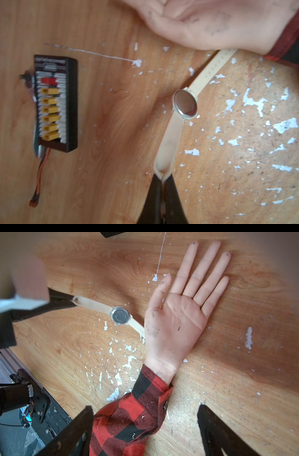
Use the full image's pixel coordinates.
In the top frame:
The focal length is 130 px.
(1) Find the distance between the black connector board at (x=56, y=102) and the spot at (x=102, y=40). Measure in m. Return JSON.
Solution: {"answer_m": 0.117}
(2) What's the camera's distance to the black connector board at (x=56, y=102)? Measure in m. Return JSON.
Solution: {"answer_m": 0.217}
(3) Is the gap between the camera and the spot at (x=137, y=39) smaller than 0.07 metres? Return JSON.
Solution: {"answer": false}
